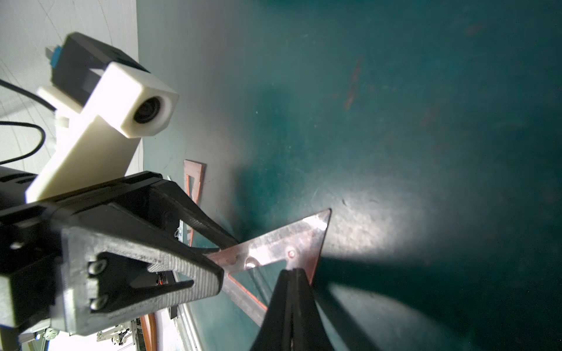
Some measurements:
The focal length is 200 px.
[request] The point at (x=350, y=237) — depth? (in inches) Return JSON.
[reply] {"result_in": 3.2}
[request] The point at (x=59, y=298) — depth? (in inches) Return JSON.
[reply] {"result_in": 3.9}
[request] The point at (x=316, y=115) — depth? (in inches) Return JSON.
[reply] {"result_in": 3.5}
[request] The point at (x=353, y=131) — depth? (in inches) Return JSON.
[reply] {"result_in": 3.1}
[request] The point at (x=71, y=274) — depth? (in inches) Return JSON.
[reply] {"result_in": 3.8}
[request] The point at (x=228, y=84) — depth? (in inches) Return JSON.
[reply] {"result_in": 5.9}
